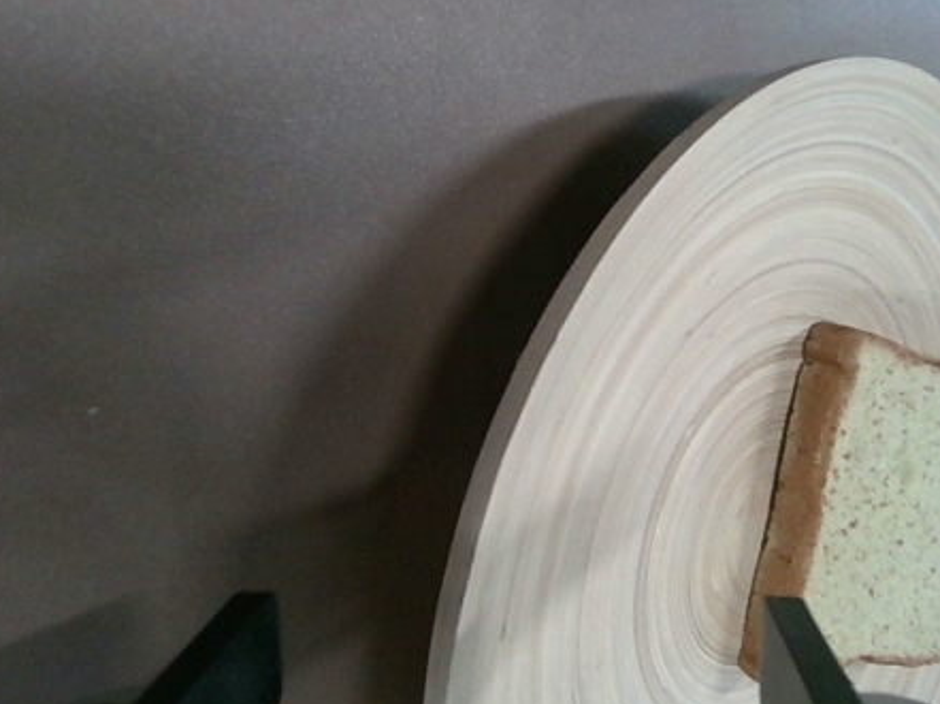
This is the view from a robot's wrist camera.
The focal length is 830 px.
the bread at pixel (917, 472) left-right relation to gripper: right
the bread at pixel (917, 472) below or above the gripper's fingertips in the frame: above
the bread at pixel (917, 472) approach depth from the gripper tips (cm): 12.4
